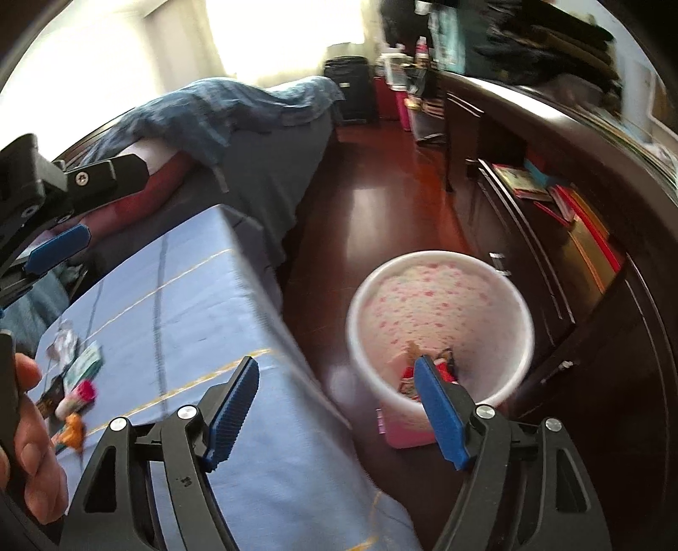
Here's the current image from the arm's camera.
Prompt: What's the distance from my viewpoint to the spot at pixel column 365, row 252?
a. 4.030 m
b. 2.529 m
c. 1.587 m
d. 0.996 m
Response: d

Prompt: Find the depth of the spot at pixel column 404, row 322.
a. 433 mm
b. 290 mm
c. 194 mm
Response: a

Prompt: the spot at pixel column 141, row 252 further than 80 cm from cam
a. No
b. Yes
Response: a

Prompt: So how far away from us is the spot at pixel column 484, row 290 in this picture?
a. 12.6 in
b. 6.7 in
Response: a

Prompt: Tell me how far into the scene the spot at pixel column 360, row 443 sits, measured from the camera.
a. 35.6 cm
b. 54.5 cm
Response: b

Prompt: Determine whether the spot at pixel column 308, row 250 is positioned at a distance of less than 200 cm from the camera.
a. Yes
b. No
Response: a

